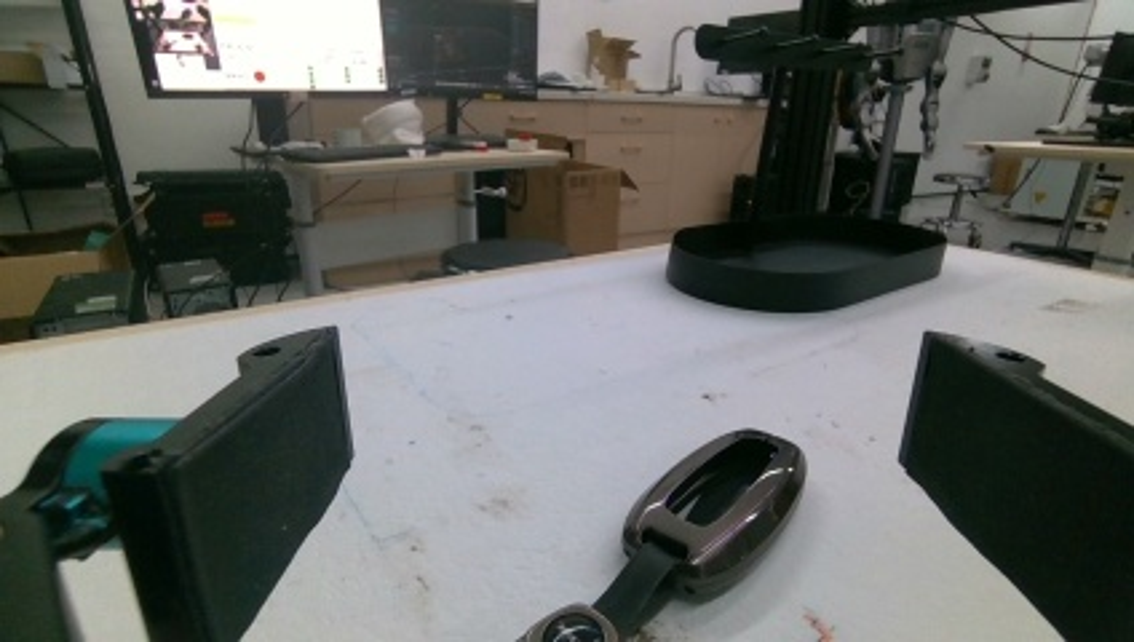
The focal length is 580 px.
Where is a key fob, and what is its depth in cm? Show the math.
Location: (710, 514)
Edges: (673, 471), (770, 542)
Span in the image = sqrt((770 - 673)**2 + (542 - 471)**2) = 120 px
Actual span ~ 3.7 cm
Distance = focal length * actual span / span in the image = 580 * 3.7 / 120 = 17.9 cm
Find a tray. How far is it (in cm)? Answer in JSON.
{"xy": [760, 274], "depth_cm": 40.5}
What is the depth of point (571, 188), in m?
2.320
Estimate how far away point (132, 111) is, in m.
2.359
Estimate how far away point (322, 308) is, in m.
0.403
